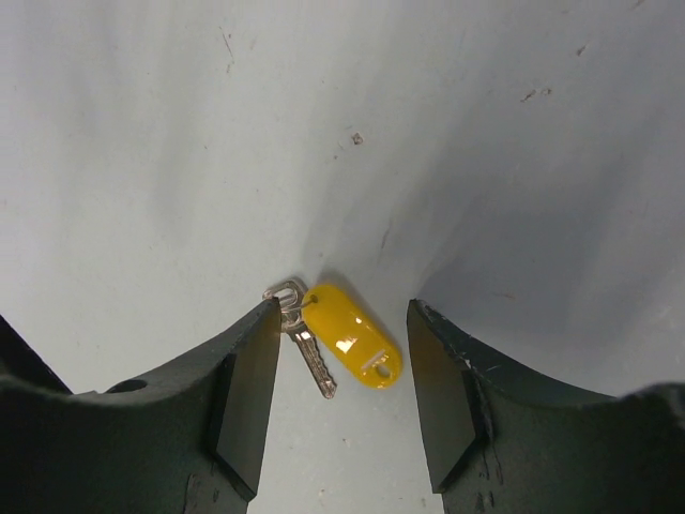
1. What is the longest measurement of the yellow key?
around 49 mm
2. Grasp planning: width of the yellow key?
around 20 mm
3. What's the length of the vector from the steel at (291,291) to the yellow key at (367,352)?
around 43 mm
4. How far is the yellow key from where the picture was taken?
around 161 mm
